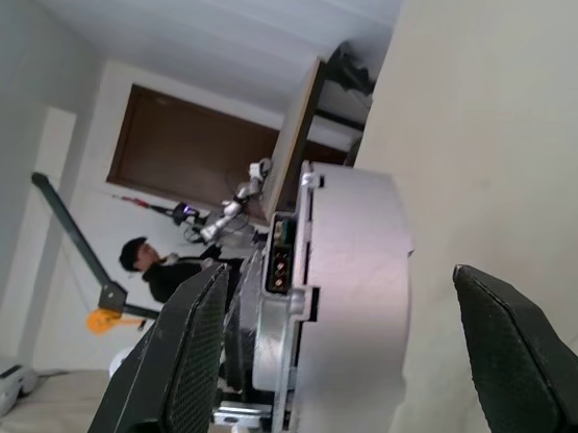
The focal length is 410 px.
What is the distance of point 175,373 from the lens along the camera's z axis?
0.07m

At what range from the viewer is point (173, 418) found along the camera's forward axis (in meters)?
0.06

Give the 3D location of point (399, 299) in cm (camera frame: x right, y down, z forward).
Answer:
(2.6, 2.0, 9.7)

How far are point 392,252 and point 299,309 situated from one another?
1.07 inches

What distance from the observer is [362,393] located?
0.320 ft

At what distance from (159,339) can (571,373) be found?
0.233 ft

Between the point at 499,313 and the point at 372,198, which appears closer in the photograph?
the point at 499,313

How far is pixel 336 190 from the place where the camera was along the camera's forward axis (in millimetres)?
114

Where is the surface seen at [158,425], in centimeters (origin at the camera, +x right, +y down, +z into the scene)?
(-2.0, 3.1, 6.1)

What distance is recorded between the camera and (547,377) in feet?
0.22

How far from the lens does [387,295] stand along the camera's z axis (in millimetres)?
97

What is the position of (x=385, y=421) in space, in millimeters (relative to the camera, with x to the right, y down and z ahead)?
(24, 51, 102)

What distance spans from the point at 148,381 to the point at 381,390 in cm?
5.6

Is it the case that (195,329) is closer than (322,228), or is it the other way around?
(195,329)

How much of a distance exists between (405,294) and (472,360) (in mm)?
21

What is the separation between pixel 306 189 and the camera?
0.373 ft

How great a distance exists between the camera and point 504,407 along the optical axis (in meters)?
0.08

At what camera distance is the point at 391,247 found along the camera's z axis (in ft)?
0.34

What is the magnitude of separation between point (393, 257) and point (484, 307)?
2.3cm

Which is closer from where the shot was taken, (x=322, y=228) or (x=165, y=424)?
(x=165, y=424)

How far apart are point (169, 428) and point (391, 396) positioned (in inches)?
2.21
